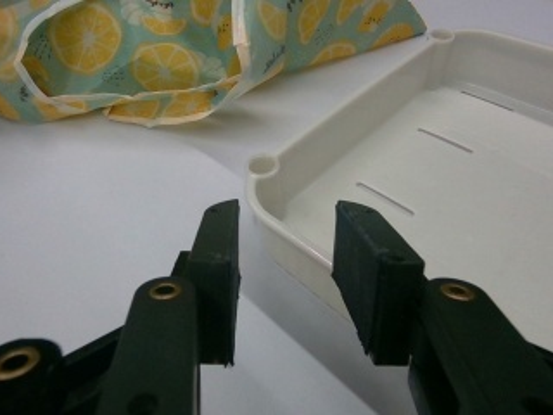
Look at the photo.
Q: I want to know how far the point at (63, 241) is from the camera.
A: 20.1 cm
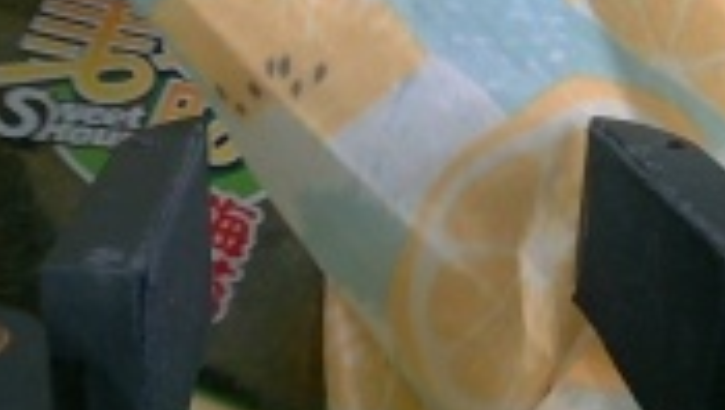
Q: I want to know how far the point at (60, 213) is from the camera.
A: 13.9 cm
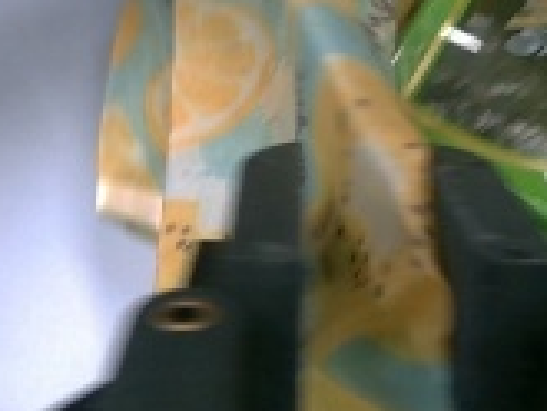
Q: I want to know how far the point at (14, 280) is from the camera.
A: 19.3 cm
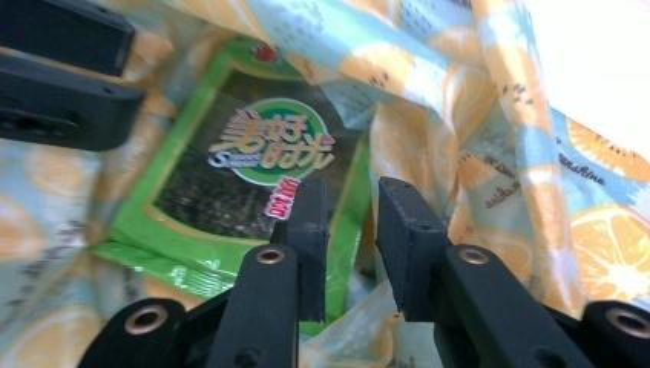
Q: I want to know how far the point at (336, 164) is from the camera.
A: 15.7 cm
